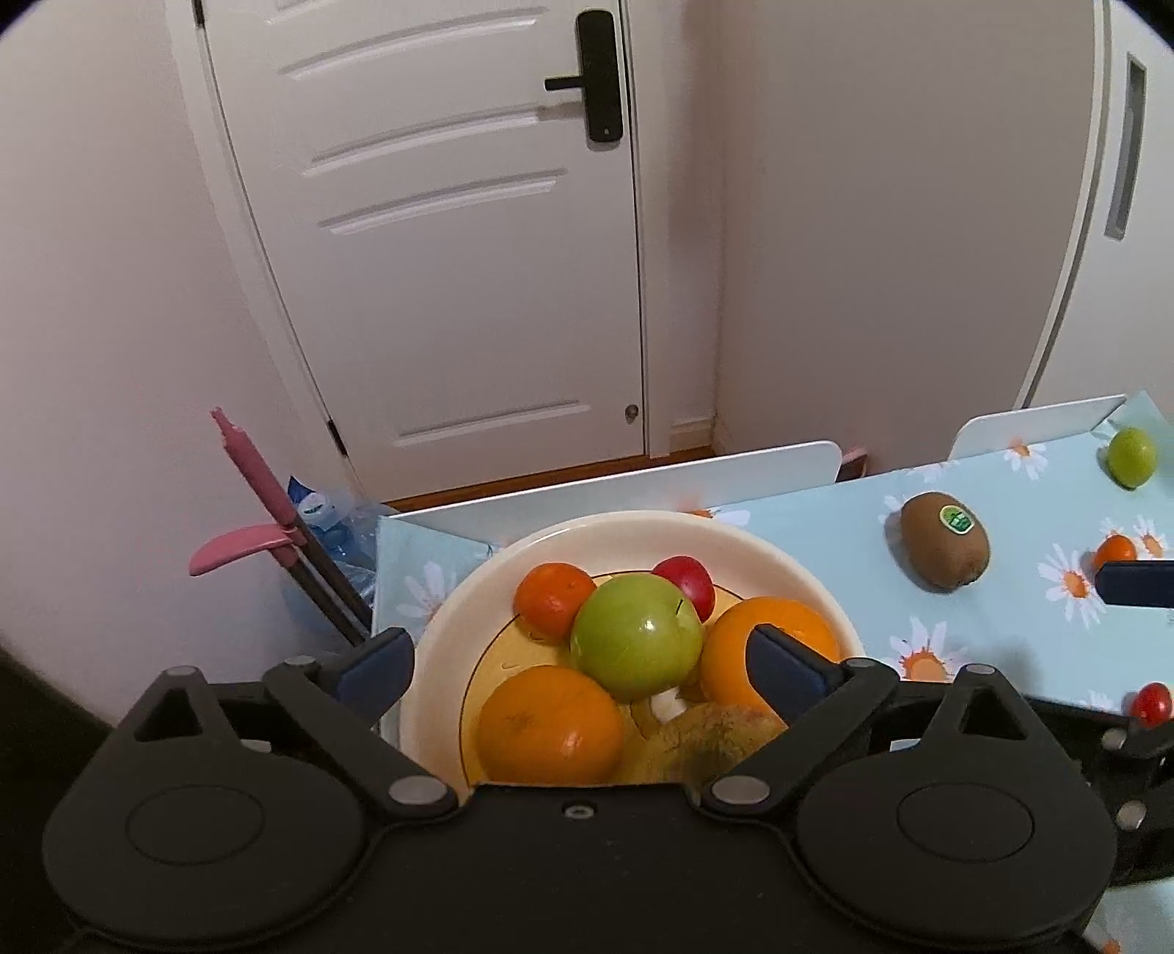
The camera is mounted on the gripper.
Pick the big orange seen at (724, 649) as your reference: is the cream bowl seen at (441, 639) to the left or to the right in the frame?
A) right
B) left
Answer:
B) left
Which way, left or right, should the cream bowl seen at (441, 639) be dragged across the image to reach the green apple?
A) right
B) left
Answer:
A) right
Relative to the big orange seen at (724, 649), how far left/right, up/down and forward/back is the small tangerine seen at (555, 599), using the camera's directions?
A) left 6.9 centimeters, up 1.5 centimeters, forward 3.9 centimeters
B) right 6.9 centimeters, up 1.5 centimeters, forward 3.9 centimeters
Answer:
A) left 6.9 centimeters, up 1.5 centimeters, forward 3.9 centimeters
